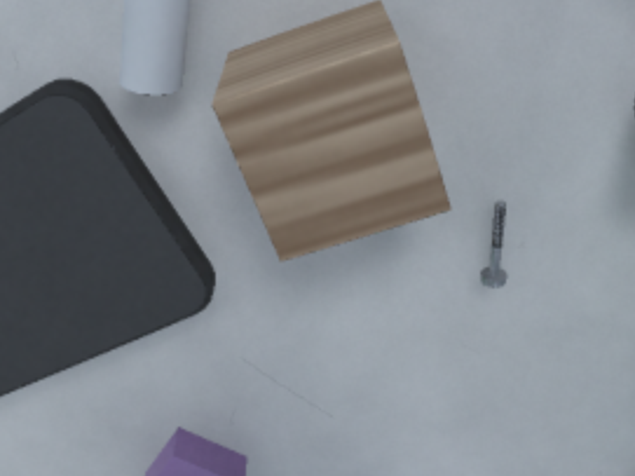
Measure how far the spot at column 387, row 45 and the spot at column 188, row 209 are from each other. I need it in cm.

7.8

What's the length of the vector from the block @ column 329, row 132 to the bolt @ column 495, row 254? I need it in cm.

7.1

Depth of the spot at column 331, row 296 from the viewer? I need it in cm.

20.4

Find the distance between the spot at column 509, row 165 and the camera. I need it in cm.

18.5

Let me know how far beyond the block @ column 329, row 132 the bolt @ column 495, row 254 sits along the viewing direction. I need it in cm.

5.1

